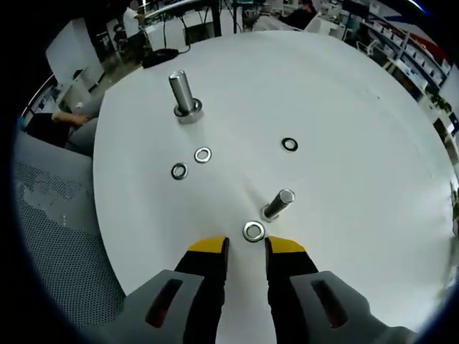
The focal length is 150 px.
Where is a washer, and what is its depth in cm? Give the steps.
Location: (253, 231)
Edges: (242, 231), (265, 231)
Size in pixels = 265 − 242 = 23 px
Physical size ≈ 2.0 cm
Distance from the camera = focal length × physical size / size in pixels = 150 × 2.0 / 23 = 13.0 cm
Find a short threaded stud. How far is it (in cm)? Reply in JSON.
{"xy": [278, 204], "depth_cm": 8.4}
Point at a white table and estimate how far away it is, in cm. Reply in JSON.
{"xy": [345, 107], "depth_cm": 19.8}
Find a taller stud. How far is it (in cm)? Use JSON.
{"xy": [183, 92], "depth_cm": 14.0}
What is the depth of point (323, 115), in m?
0.18
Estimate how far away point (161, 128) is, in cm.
17.8
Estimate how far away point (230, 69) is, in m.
0.24
